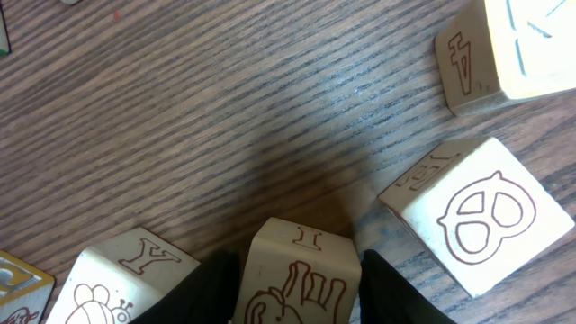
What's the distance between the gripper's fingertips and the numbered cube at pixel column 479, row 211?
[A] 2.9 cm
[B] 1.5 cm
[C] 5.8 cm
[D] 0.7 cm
C
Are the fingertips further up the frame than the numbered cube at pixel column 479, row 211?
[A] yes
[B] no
B
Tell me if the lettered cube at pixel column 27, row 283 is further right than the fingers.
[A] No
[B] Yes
A
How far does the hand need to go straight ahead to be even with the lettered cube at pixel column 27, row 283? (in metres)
0.008 m
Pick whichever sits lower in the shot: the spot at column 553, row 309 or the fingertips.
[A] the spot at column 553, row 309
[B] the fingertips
A
